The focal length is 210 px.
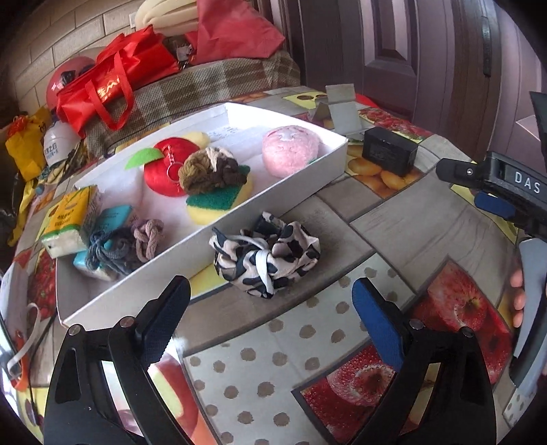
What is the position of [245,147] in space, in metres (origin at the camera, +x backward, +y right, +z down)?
(-0.244, -0.030, -0.093)

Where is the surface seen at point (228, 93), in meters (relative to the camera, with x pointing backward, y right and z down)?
(-0.547, -0.129, -0.396)

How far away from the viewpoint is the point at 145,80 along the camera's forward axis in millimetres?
428

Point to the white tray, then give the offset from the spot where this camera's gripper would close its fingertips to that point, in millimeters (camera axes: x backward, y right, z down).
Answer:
(191, 256), offset (0, -52, -13)

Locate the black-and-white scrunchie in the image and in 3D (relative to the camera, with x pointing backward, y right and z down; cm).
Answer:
(266, 255), at (-11.1, -0.3, 1.7)

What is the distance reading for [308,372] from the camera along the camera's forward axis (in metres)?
0.099

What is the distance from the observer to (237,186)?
0.549 ft

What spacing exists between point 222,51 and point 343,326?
0.701 metres

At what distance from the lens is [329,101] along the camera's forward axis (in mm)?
266

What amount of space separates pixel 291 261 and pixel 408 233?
11.8cm

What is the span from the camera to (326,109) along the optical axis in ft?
1.004

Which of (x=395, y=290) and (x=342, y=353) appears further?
(x=395, y=290)

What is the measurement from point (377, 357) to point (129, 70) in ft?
2.349

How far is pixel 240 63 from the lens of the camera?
0.491 meters

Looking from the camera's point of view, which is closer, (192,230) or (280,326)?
(280,326)

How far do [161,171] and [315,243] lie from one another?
15.5cm

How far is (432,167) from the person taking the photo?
0.218m

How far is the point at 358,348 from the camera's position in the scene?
104mm

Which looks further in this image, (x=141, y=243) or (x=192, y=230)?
(x=192, y=230)
